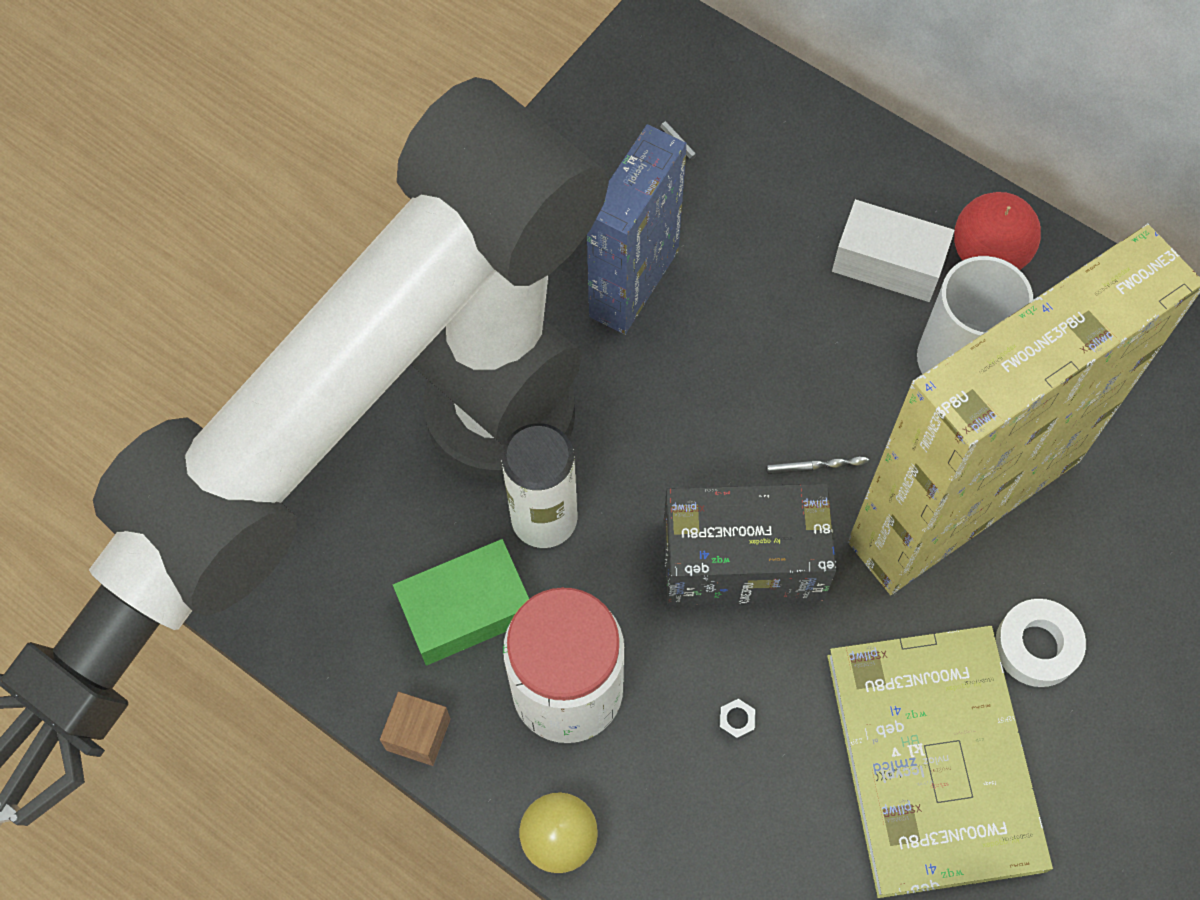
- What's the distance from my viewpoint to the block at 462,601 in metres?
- 1.22 meters
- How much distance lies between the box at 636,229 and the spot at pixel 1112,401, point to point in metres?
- 0.37 meters
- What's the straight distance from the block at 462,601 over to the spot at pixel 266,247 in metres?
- 1.11 meters
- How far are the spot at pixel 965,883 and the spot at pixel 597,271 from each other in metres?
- 0.54 meters
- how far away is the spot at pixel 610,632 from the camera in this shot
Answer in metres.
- 1.10 meters
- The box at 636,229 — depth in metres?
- 1.21 meters
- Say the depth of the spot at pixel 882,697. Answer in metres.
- 1.20 meters
